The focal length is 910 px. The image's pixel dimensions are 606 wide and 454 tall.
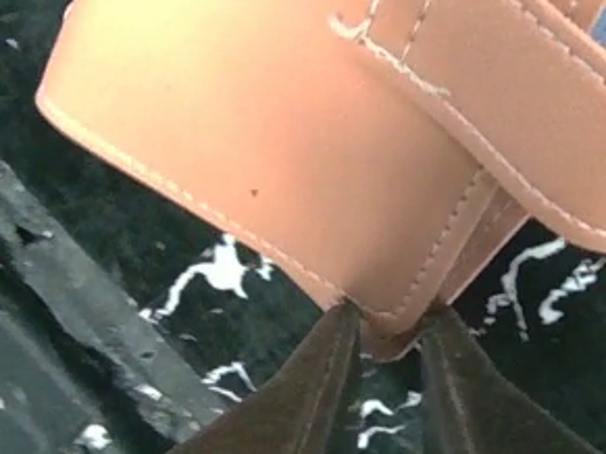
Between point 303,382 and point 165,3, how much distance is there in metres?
0.059

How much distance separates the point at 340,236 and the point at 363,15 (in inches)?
1.37

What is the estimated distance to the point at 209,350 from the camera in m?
0.181

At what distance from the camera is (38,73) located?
6.84 inches

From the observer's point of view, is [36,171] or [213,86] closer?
[213,86]

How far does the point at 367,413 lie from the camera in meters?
0.170

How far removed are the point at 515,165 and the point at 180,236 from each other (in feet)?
0.263

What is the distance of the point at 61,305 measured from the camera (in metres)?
0.203

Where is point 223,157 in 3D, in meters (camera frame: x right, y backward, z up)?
(-0.012, -0.138, 0.011)

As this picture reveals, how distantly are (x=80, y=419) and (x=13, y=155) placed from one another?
63mm

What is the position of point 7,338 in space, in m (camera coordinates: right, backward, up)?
(-0.065, -0.210, -0.025)

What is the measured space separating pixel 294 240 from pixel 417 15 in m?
0.043

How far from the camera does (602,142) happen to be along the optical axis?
105 millimetres

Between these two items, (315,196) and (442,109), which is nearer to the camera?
(442,109)

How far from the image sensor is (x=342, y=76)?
0.124 meters

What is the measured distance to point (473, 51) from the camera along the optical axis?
109mm

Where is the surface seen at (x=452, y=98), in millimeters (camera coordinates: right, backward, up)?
(19, -113, 16)

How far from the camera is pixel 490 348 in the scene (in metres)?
0.154

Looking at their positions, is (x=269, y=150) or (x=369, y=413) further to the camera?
(x=369, y=413)

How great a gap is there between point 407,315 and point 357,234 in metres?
0.015

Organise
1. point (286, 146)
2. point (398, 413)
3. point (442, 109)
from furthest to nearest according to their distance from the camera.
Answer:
point (398, 413) > point (286, 146) > point (442, 109)

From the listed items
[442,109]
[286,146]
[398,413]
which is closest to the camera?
[442,109]

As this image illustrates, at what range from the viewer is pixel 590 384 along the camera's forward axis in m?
0.149
